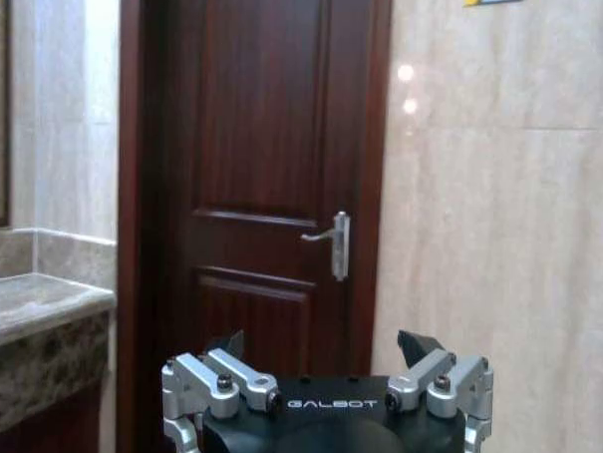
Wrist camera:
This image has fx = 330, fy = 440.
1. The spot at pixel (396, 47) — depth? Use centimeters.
80.0cm
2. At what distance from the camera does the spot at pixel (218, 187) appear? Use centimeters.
107.0cm
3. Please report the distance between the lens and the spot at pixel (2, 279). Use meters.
1.069m
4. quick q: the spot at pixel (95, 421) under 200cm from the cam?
Yes
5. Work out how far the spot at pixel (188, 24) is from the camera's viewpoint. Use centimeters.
108.2cm
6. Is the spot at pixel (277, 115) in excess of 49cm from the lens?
Yes
